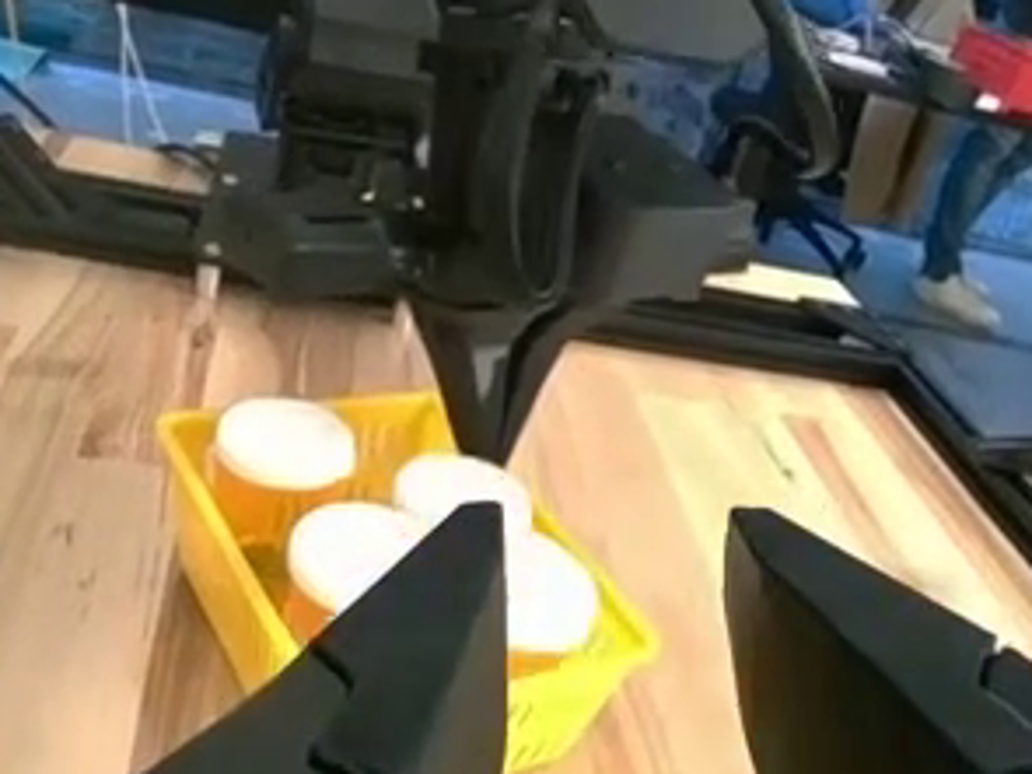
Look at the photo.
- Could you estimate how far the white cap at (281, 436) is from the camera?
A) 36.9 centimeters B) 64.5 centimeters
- A)
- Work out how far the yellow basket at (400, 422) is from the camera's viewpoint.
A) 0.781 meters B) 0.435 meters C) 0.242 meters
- B)
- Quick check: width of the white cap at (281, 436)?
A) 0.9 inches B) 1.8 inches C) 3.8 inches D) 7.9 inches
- B)
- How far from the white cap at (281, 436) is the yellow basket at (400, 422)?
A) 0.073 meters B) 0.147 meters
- A)
